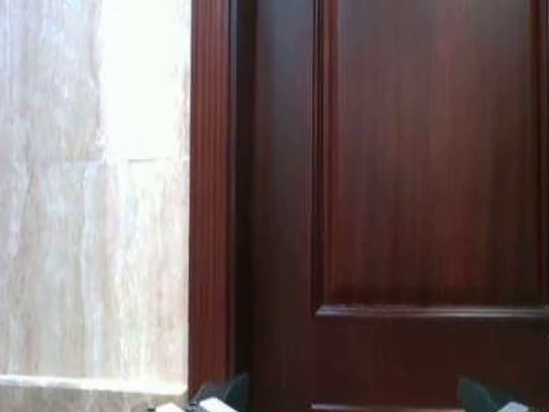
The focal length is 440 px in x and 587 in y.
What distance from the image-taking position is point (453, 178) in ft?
2.54

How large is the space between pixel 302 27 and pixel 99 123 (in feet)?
1.27

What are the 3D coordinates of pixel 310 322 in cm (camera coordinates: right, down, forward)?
(6.9, 16.3, 81.5)

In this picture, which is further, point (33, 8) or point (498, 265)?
point (33, 8)

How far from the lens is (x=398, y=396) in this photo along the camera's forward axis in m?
0.77

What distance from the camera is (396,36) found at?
817mm

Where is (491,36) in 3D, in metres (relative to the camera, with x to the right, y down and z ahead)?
(0.397, -0.235, 0.776)

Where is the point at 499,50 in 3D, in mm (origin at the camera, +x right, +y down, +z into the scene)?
(411, -213, 771)

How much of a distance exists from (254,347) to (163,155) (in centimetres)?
30.3

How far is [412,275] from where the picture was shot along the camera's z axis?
2.562 feet

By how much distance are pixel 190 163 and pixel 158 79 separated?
0.14m

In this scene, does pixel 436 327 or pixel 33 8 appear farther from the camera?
pixel 33 8

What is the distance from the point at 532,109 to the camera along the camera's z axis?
749 millimetres

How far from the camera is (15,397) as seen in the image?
81.1 centimetres

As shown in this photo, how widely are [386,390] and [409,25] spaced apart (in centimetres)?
51.0

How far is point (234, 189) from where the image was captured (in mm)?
762

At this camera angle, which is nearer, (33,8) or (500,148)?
(500,148)

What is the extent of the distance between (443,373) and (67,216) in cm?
70.0

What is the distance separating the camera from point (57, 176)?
83.6cm

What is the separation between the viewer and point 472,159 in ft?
2.52

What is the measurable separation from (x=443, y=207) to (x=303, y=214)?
0.26m
